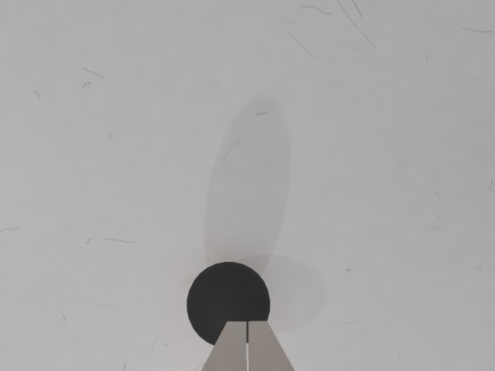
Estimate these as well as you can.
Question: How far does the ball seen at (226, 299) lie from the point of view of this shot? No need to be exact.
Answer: The ball seen at (226, 299) sits about 0.22 m away.

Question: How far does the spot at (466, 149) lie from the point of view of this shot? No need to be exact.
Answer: The spot at (466, 149) sits about 0.25 m away.

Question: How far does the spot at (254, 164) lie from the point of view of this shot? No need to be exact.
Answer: The spot at (254, 164) sits about 0.25 m away.

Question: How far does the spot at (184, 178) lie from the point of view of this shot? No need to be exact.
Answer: The spot at (184, 178) sits about 0.25 m away.

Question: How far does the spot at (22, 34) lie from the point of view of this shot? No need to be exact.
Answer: The spot at (22, 34) sits about 0.25 m away.

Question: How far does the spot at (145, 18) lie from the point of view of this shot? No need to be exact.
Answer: The spot at (145, 18) sits about 0.25 m away.

